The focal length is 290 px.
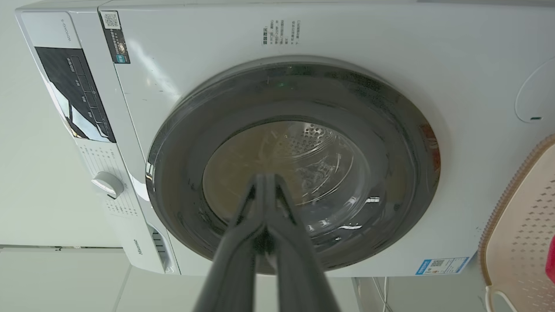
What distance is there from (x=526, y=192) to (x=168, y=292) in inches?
52.09

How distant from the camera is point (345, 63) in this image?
0.38m

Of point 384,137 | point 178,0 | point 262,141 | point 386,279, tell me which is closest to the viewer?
point 178,0

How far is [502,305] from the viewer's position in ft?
1.51

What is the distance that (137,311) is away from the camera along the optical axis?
1.18 m

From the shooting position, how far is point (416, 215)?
53.1 cm

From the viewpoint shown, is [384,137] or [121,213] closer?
[384,137]

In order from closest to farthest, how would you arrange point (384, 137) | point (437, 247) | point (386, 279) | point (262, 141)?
1. point (384, 137)
2. point (262, 141)
3. point (437, 247)
4. point (386, 279)

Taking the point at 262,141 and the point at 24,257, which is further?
the point at 24,257

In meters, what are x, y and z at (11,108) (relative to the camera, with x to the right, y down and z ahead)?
(-0.979, -0.178, 0.983)

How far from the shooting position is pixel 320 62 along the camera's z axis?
357 millimetres

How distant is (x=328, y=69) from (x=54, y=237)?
1.68 metres

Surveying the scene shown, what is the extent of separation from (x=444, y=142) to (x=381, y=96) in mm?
175

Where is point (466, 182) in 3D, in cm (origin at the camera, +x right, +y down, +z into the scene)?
(34.2, 4.7, 53.5)

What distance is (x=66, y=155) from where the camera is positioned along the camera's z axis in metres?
1.08

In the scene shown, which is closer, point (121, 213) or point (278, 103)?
point (278, 103)

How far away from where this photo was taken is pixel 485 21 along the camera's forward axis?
372 mm

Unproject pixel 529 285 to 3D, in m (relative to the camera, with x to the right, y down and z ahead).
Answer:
(0.406, 0.209, 0.462)

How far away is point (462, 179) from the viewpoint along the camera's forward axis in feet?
1.74

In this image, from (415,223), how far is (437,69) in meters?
0.33

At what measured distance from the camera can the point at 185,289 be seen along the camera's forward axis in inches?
49.94

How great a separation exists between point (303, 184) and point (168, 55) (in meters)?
0.34

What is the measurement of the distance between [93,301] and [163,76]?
130.2 cm
